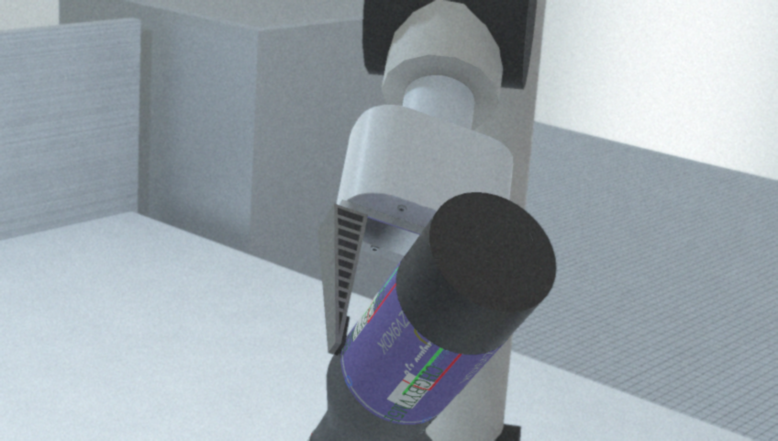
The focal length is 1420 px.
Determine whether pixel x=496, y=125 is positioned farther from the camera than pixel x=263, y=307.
no
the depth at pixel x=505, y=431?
116.6 centimeters
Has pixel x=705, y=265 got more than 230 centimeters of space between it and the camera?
yes
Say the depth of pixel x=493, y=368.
113.1 centimeters
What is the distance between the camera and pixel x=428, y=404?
67.0 centimeters
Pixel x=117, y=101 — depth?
209.3 centimeters
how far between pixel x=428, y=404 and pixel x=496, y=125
43.3 centimeters
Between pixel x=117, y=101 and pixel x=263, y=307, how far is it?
46.5 centimeters
